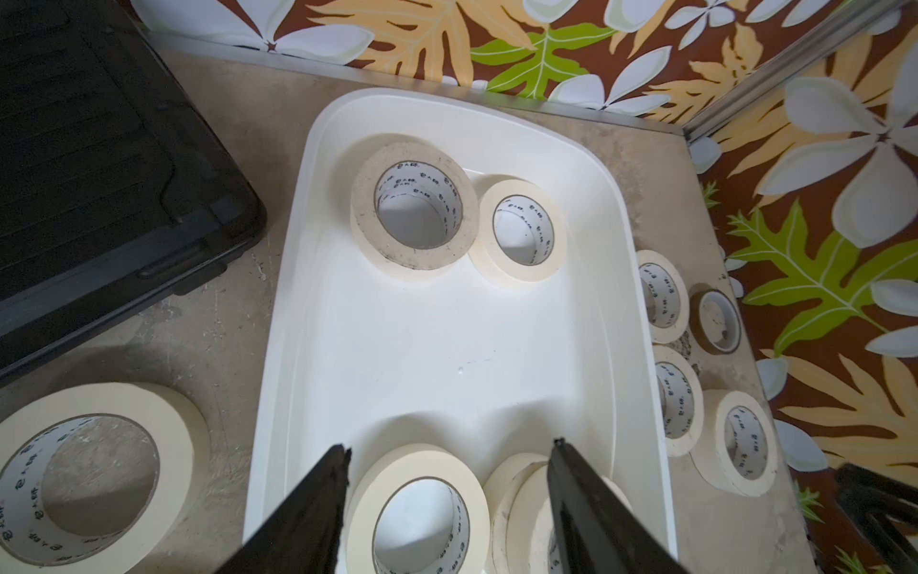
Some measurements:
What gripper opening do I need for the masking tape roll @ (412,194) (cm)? 12 cm, roughly.
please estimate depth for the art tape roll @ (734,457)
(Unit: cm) Around 42 cm.
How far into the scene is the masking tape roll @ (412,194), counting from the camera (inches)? 14 in or so.
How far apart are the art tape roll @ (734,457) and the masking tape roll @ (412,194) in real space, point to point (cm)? Looks like 52 cm.
